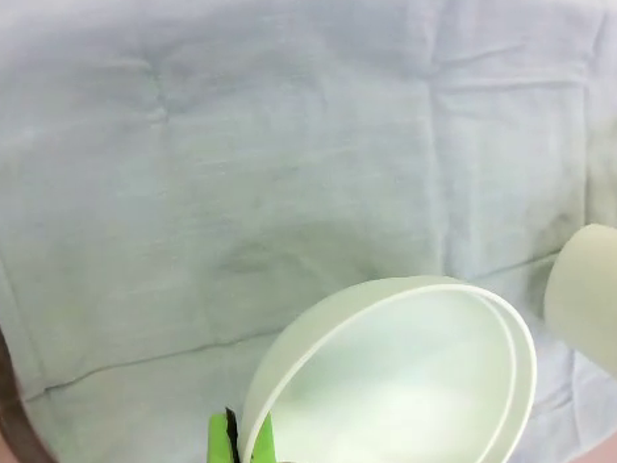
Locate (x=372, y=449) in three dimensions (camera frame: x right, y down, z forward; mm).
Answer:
(26, 83, 169)

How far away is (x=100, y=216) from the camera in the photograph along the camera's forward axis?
0.166 meters

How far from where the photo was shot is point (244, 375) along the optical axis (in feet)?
0.662

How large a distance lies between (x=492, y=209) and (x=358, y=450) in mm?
134

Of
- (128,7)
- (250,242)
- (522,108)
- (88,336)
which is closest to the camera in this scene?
(128,7)

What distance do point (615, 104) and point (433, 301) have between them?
19.5 centimetres

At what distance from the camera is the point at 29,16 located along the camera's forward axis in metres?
0.135

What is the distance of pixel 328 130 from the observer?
193 mm

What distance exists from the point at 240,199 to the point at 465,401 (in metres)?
0.119

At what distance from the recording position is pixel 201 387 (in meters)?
0.196

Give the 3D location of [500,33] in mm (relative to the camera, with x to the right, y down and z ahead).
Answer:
(90, -94, 200)

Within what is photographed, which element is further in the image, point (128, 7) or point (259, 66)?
point (259, 66)

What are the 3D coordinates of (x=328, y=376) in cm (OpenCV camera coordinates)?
(0.7, 5.1, 16.4)

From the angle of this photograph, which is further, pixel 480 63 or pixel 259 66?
pixel 480 63

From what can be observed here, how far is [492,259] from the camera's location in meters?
0.236

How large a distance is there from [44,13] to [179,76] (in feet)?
0.183

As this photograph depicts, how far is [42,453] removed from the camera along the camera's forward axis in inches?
6.19

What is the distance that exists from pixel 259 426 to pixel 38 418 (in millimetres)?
104

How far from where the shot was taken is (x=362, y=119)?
19.6 centimetres

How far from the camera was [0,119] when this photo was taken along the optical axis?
13.7cm

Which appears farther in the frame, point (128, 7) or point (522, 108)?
point (522, 108)

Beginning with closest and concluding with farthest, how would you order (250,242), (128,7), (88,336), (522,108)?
(128,7), (88,336), (250,242), (522,108)

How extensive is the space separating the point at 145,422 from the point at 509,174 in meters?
0.210
